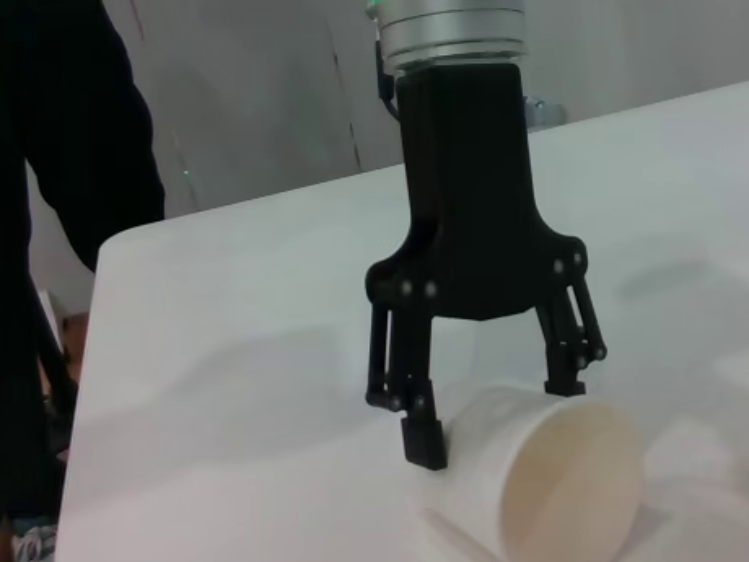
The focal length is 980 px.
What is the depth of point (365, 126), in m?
2.095
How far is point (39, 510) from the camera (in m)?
1.470
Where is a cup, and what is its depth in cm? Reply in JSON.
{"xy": [541, 482], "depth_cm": 35.4}
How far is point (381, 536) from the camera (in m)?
0.410
